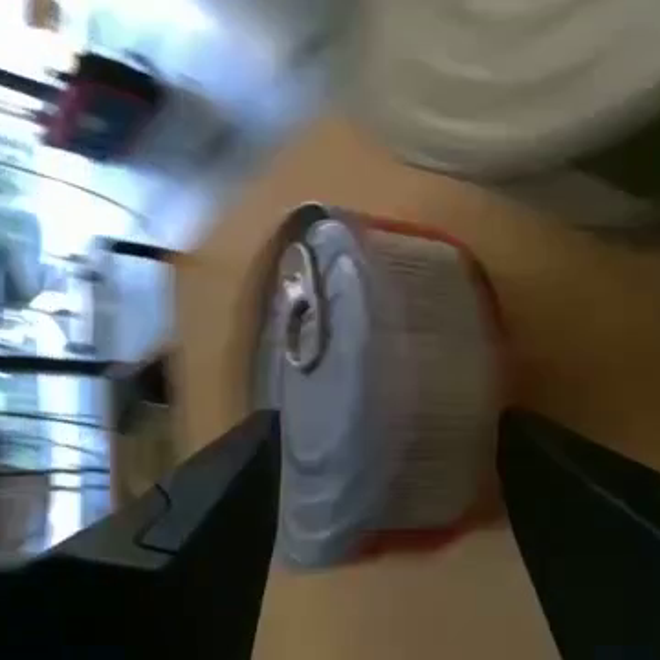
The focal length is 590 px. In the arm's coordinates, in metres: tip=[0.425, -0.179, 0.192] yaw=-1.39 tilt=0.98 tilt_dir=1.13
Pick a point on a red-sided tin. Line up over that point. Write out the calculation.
Red-sided tin: at (384, 396)
Where the gripper would land: (396, 430)
Error right in the image ≈ -0.001 m
Error up in the image ≈ 0.005 m
Image right, in the arm's axes = (cos(yaw), sin(yaw)) = (cos(-1.39), sin(-1.39)) = (0.180, -0.984)
Image up, in the arm's axes = (-sin(yaw), cos(yaw)) = (0.984, 0.180)
Move = error right × image right + error up × image up = -0.001 × (0.180, -0.984) + 0.005 × (0.984, 0.180) = (0.005, 0.002) m
New position = tip + move = (0.425, -0.179) + (0.005, 0.002) = (0.430, -0.177) m
Length of the move = √(0.005² + 0.002²) = 0.005 m
Lined up before moving (within 0.02 m)? 0.005 < 0.02, so yes
